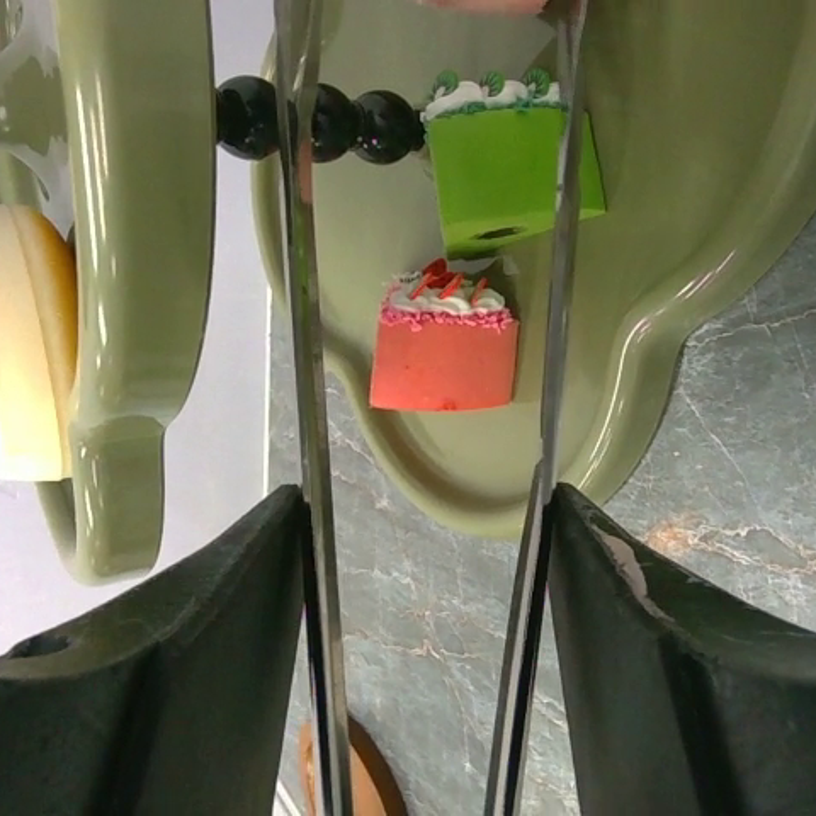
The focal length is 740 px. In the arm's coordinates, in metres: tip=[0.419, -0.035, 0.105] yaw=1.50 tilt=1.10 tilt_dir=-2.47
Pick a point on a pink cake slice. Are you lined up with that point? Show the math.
Pink cake slice: pixel (446, 349)
Going straight down, the gripper lands at: (687, 442)
Error right in the picture ~ -0.071 m
Error up in the picture ~ 0.023 m
Picture right, in the arm's axes = (cos(yaw), sin(yaw)) = (cos(1.50), sin(1.50)) = (0.071, 0.997)
Picture up, in the arm's axes = (-sin(yaw), cos(yaw)) = (-0.997, 0.071)
Move = error right * picture right + error up * picture up = -0.071 * (0.071, 0.997) + 0.023 * (-0.997, 0.071) = (-0.028, -0.069) m
New position = tip + move = (0.419, -0.035) + (-0.028, -0.069) = (0.391, -0.104) m
Distance to move = sqrt((-0.028)**2 + (-0.069)**2) = 0.074 m
Lined up (within 0.02 m)? 0.074 >= 0.02, so no
